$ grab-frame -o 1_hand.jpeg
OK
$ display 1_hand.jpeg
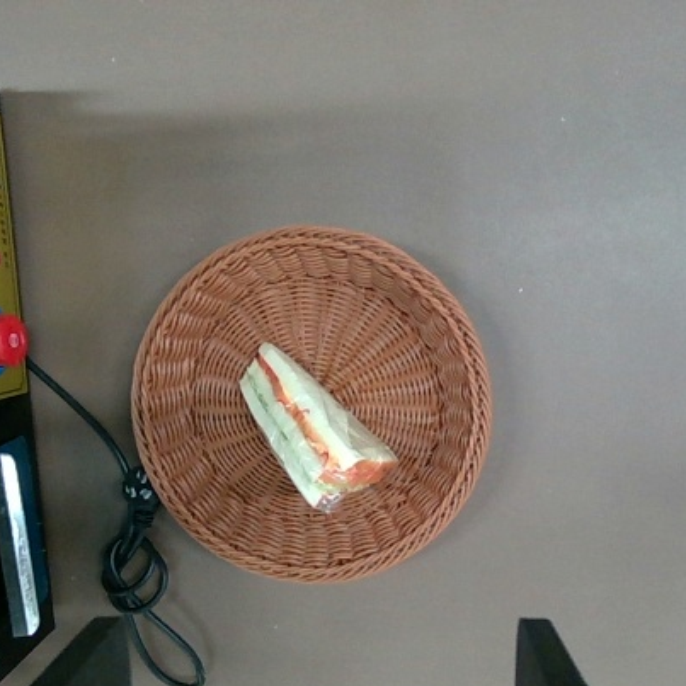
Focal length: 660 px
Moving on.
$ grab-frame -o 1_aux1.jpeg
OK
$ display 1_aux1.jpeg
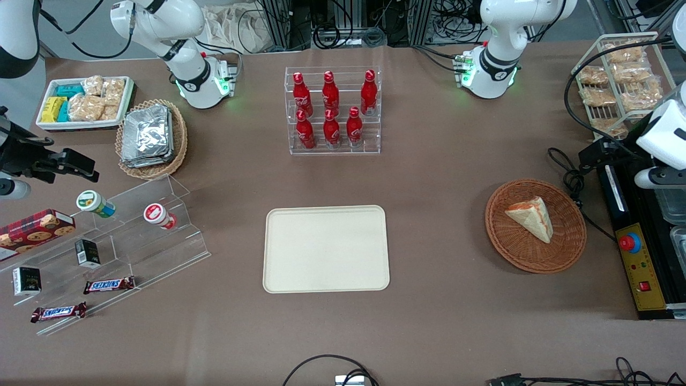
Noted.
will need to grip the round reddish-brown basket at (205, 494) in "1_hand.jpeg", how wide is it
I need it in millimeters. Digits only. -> 290
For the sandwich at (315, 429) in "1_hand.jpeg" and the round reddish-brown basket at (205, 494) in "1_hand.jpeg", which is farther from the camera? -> round reddish-brown basket
